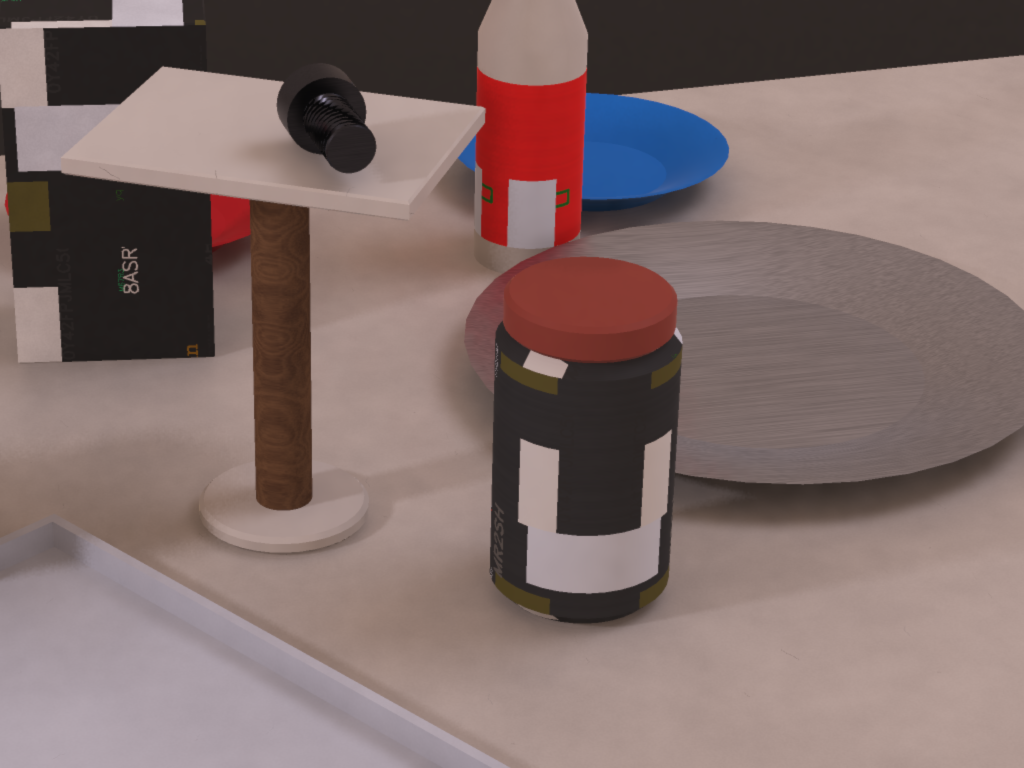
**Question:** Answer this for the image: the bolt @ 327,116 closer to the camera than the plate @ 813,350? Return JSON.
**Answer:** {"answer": true}

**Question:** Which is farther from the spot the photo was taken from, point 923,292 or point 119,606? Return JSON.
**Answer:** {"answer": "point 923,292"}

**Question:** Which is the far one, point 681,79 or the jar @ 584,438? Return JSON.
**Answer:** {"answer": "point 681,79"}

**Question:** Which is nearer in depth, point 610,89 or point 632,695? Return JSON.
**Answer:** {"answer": "point 632,695"}

